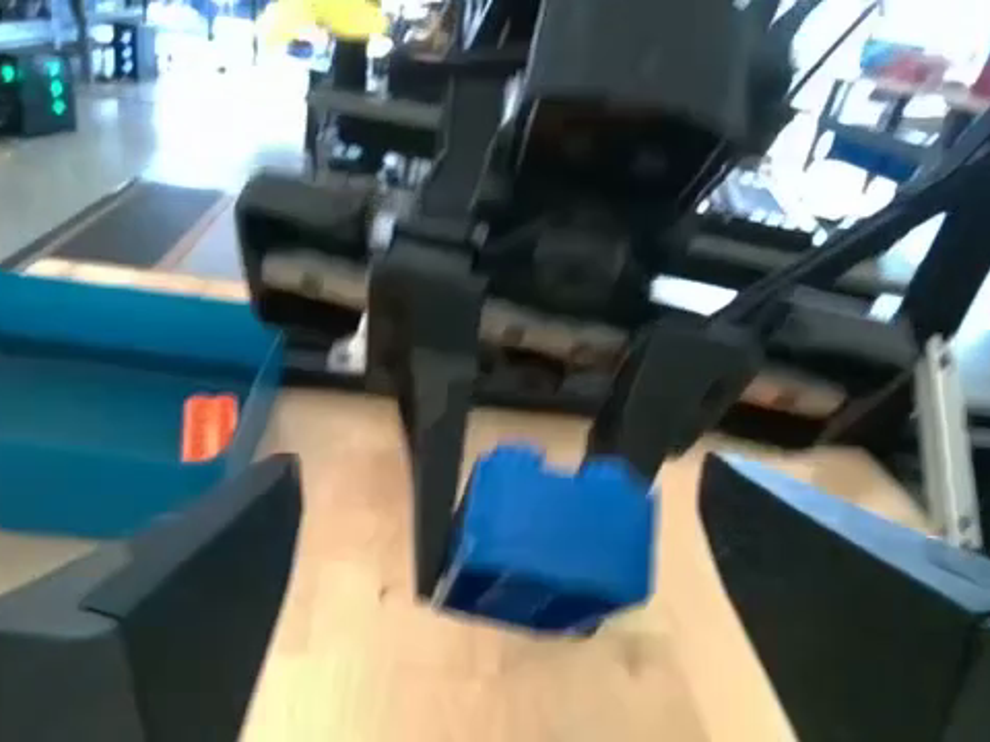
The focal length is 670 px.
<question>With depth held fixed, what translation aligns the gripper with the blue block at 551,553? Round it.</question>
<answer>Translate 1 centimetre to the right and 1 centimetre down.</answer>
<question>How far into the scene is the orange block at 209,409, counting from the camera? Round it.</question>
<answer>Close to 43 centimetres.</answer>
<question>Exercise: find the lateral displacement from the fingertips to the orange block at 209,409. Round it.</question>
<answer>Estimate: 16 centimetres to the left.</answer>
